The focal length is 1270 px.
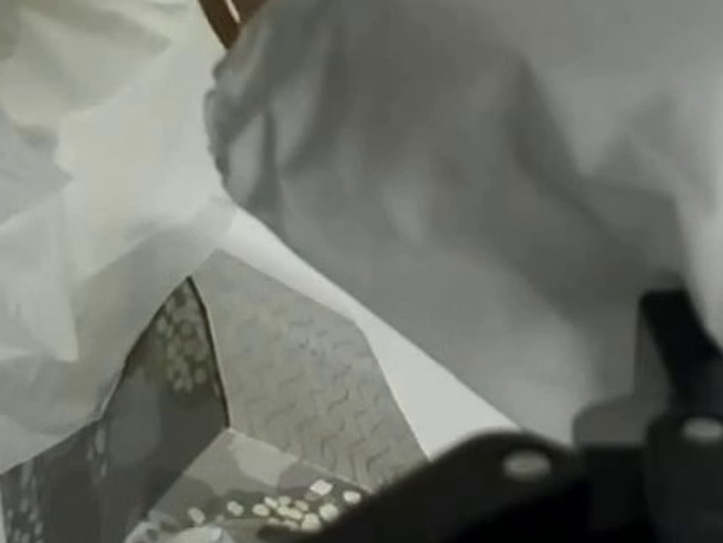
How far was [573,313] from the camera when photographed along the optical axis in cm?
16.8

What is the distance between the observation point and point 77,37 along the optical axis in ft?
1.374

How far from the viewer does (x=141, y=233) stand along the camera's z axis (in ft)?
1.563

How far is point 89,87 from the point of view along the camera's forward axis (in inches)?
16.62

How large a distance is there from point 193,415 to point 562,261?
270 mm

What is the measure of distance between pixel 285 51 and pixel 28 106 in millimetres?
245

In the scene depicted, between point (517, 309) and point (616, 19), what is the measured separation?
0.041 m

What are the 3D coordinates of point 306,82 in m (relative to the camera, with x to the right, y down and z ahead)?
(-0.007, -0.026, 0.175)

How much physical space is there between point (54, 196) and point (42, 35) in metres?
0.064

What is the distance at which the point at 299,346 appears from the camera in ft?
1.594

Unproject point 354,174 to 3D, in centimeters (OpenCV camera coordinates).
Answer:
(-0.1, -1.3, 17.5)

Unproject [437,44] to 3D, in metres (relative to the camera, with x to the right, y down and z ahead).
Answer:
(0.010, -0.030, 0.165)

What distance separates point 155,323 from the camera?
46.3 centimetres

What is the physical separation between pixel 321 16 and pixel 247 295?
0.321 metres

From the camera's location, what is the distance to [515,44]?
160mm

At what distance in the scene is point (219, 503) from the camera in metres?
0.418

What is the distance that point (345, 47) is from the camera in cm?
17.1

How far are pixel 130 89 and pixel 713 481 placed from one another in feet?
1.162
